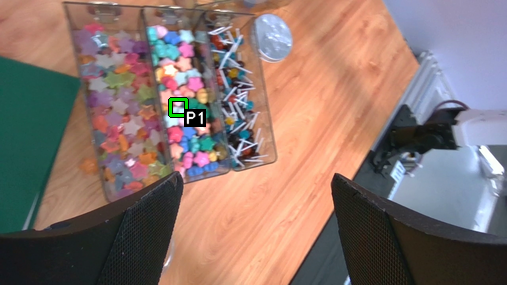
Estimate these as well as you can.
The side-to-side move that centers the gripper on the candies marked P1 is 12 cm to the left.
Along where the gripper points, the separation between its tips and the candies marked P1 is 20 cm.
